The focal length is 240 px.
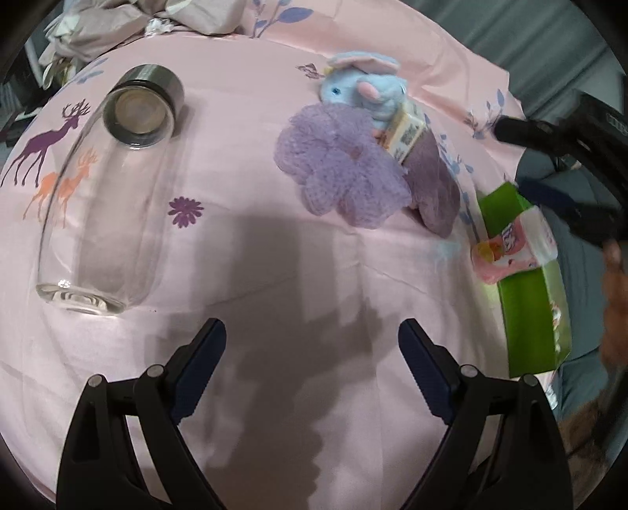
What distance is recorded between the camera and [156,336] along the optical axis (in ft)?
0.353

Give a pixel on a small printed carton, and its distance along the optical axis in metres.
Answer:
(406, 132), 0.186 metres

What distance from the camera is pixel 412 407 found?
0.145 metres

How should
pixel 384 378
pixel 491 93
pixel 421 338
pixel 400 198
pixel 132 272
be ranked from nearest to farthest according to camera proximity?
pixel 421 338 < pixel 132 272 < pixel 384 378 < pixel 400 198 < pixel 491 93

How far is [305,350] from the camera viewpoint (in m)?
0.138

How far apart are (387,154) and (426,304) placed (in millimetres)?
133

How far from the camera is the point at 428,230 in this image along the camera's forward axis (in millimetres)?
230

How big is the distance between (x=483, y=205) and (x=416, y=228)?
0.182 metres

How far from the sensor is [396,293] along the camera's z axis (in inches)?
7.13

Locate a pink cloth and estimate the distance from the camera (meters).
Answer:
(243, 251), 0.147 meters

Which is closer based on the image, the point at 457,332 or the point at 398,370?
the point at 398,370

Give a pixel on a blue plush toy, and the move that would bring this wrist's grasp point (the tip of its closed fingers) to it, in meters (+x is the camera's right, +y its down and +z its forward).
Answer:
[365, 88], offset (0.049, -0.196, 0.056)

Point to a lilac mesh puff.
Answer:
[342, 173]

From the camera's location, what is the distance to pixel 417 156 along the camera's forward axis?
19.2 centimetres

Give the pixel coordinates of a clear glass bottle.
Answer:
(106, 204)

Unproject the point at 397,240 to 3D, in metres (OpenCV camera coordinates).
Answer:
(0.073, -0.014, 0.204)

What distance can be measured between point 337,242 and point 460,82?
1.881 feet

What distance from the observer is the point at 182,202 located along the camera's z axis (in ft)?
0.465

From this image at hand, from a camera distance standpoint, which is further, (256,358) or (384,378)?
(384,378)

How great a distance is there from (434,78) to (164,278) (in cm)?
61.7

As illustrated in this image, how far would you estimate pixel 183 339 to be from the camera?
0.373ft

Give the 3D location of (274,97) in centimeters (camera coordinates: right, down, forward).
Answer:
(-4.3, -17.2, 21.8)

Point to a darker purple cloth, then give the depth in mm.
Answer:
[436,192], 186 mm
